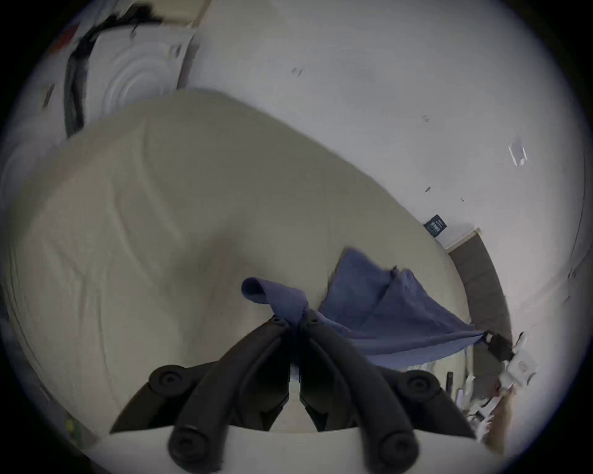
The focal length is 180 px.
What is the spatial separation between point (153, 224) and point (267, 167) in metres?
0.30

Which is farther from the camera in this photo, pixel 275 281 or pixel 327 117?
pixel 327 117

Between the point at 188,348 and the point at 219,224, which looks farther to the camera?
the point at 219,224

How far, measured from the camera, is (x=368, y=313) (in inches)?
12.24

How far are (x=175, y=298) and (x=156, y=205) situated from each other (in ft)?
0.51

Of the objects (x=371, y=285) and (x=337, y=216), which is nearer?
(x=371, y=285)

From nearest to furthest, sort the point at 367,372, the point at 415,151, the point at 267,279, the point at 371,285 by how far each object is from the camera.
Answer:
the point at 367,372 → the point at 267,279 → the point at 371,285 → the point at 415,151

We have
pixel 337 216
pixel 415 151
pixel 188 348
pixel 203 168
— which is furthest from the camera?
pixel 415 151

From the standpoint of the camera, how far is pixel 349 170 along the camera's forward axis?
0.74m

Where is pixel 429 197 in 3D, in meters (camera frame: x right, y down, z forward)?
(0.841, -0.257, 0.887)

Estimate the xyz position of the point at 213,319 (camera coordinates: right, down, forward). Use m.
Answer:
(-0.106, 0.105, 0.193)

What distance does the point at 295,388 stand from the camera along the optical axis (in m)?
0.19

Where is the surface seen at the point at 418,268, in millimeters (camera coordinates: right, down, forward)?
(477, 122, 573)

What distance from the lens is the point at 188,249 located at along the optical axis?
0.732 ft

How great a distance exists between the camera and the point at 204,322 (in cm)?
18.5

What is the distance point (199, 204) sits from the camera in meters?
0.27

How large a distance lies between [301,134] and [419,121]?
622 millimetres

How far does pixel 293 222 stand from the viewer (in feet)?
1.18

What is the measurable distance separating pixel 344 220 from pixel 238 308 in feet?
1.15

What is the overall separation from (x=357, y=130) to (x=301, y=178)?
0.55 m

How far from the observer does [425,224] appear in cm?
102.9

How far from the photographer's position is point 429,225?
102.1 centimetres

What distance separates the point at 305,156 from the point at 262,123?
239 millimetres
